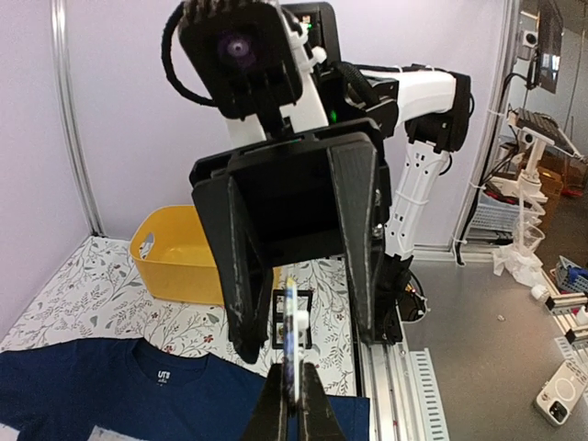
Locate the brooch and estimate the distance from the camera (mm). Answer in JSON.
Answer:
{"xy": [292, 335], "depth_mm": 85}

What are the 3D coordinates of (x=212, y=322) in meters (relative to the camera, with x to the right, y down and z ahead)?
(-0.148, 0.201, 0.554)

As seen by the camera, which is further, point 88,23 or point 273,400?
point 88,23

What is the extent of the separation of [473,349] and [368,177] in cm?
56.2

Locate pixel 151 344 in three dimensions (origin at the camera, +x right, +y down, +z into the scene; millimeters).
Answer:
(-251, 231, 492)

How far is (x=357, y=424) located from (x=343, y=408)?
3.6 centimetres

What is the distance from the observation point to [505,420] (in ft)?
1.18

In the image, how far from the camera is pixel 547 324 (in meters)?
0.52

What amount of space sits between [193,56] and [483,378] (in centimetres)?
61.8

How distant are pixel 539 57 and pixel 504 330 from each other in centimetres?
53.5

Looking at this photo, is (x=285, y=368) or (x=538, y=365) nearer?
(x=285, y=368)

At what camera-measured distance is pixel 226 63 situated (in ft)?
0.34

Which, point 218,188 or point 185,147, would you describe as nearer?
point 218,188

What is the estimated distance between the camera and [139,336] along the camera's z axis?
0.51m

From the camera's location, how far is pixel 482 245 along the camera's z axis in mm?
788

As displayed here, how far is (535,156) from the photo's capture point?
991mm

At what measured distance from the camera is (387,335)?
519 mm

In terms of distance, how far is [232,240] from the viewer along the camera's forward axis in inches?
4.74
